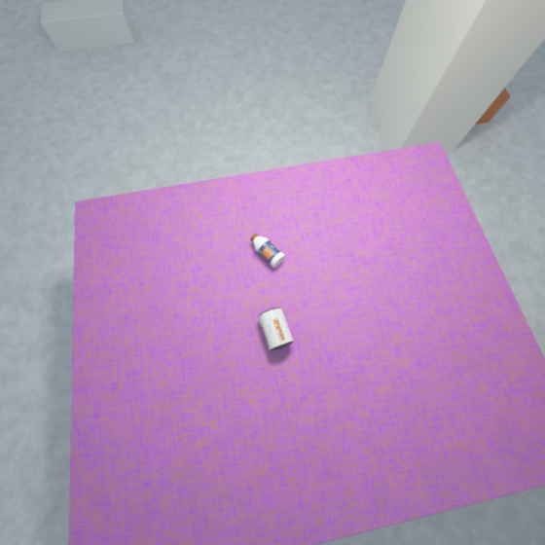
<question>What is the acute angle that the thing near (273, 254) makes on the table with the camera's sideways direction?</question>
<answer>Around 46°.</answer>
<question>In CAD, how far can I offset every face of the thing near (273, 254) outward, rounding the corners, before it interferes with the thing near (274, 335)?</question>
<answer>Around 137 millimetres.</answer>
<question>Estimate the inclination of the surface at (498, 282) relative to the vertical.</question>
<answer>Around 90°.</answer>
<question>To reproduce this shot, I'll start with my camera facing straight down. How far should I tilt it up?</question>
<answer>Around 19°.</answer>
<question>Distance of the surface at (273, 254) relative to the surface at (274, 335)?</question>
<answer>Around 254 millimetres.</answer>
